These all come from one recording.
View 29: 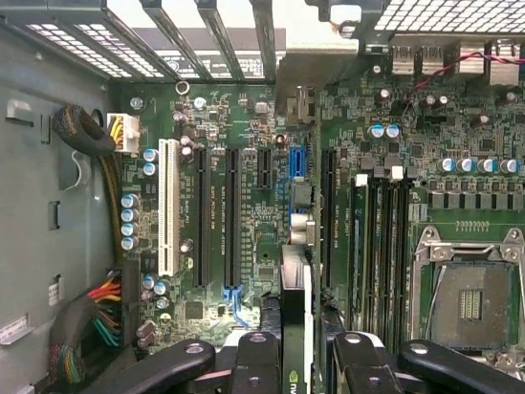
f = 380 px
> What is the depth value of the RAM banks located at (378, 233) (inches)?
Approx. 9.6 in
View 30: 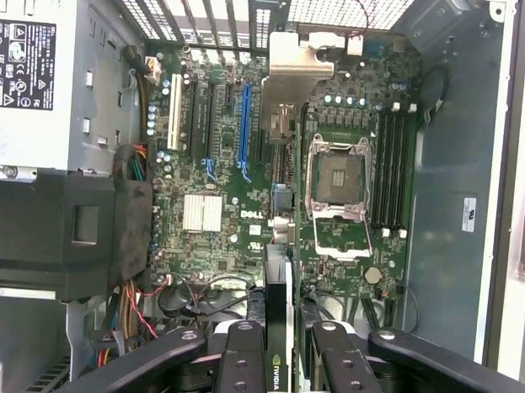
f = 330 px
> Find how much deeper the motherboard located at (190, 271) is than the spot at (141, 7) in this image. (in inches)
Approx. 3.5 in
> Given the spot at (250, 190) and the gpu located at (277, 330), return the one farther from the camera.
The spot at (250, 190)
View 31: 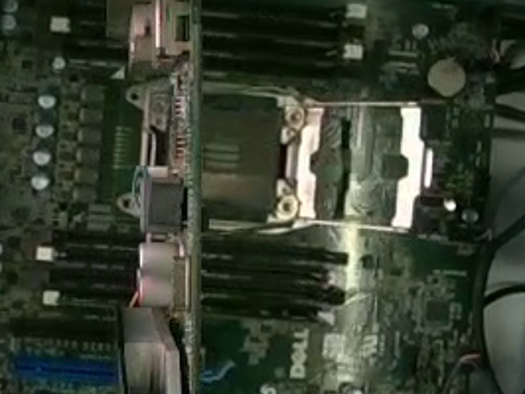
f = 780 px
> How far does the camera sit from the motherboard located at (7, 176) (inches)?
Approx. 15.1 in
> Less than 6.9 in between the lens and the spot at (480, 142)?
No
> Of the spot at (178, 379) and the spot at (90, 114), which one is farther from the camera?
The spot at (90, 114)
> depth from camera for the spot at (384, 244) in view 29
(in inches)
Approx. 9.6 in
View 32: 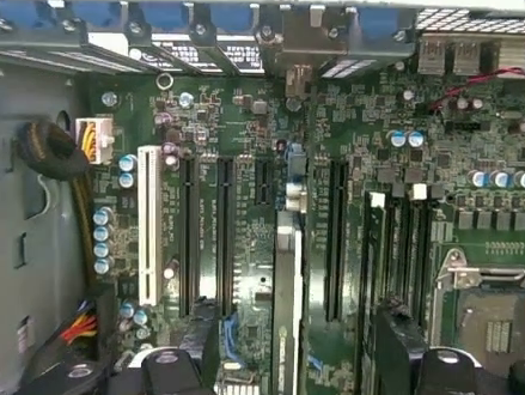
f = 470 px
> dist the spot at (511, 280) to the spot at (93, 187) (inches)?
Approx. 9.4 in
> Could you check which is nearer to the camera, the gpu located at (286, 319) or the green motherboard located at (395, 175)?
The gpu
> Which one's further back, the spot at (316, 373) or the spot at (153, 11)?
The spot at (316, 373)
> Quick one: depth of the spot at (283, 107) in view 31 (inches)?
Approx. 16.1 in
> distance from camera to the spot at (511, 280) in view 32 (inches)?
Approx. 10.4 in
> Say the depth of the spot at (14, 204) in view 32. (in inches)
Approx. 8.0 in
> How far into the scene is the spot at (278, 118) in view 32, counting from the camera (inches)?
Approx. 10.0 in
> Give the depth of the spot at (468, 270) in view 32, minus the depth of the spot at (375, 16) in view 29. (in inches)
4.9 in
